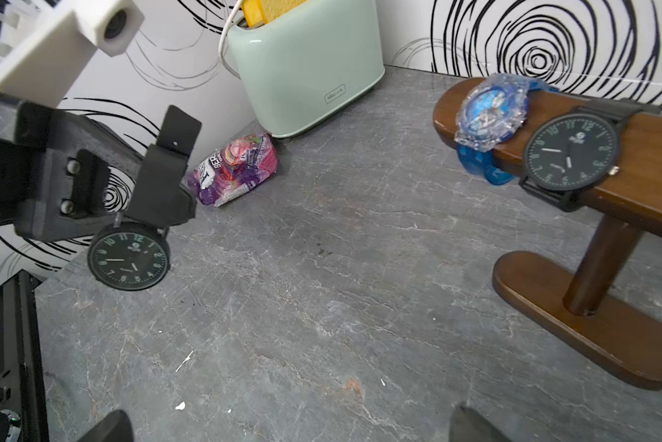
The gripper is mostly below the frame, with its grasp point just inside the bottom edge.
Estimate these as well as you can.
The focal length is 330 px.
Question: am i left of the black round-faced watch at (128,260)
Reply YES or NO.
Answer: NO

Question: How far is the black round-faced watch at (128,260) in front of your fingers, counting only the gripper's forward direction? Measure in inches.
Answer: 3.6 in

